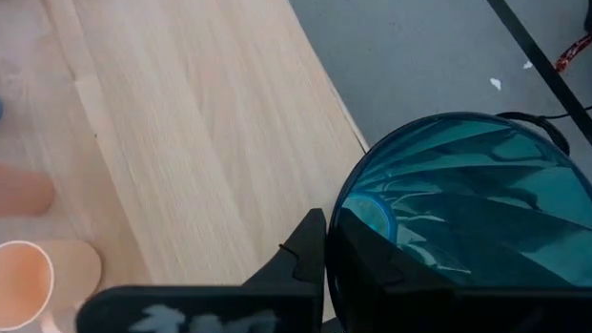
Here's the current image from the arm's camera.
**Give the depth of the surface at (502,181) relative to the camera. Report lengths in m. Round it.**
0.13 m.

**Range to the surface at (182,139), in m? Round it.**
0.28 m.

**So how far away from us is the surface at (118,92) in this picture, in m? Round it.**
0.29 m.

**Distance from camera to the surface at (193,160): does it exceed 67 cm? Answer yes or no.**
No.

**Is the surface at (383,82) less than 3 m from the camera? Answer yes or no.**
Yes.

